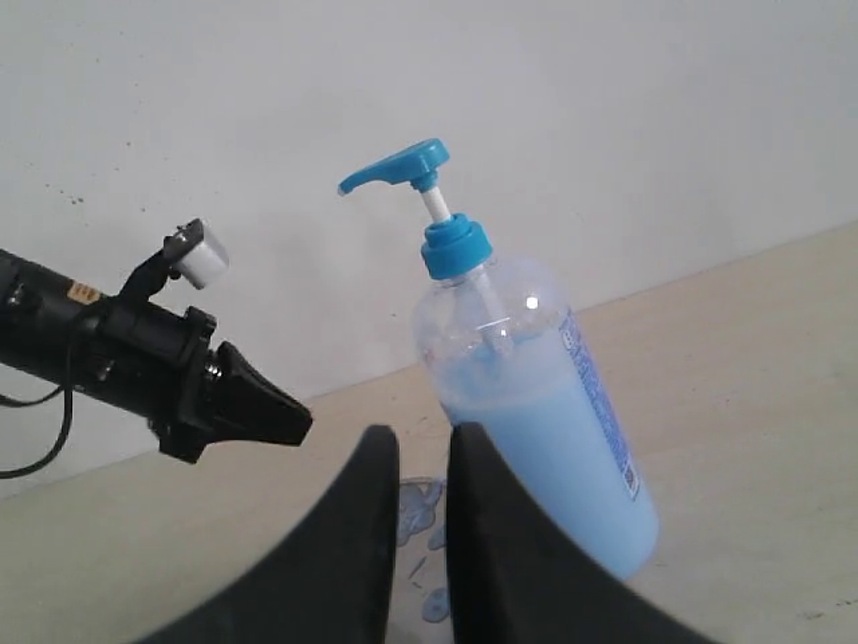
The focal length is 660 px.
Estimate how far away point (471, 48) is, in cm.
59.4
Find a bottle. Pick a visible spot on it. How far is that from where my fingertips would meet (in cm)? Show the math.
Where the fingertips would meet: pixel (423, 469), depth ~ 12.0 cm
Bottle: pixel (502, 348), depth ~ 31.4 cm
Forward = object depth - fingertip depth = 31.4 - 12.0 = 19.4 cm
Right of the fingertips ~ 3.6 cm
Down from the fingertips ~ -0.6 cm
Total distance = sqrt(forward**2 + right**2 + down**2) = sqrt(19.4**2 + 3.6**2 + (-0.6)**2) = 19.7 cm
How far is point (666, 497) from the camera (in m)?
0.415
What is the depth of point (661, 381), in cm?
52.6
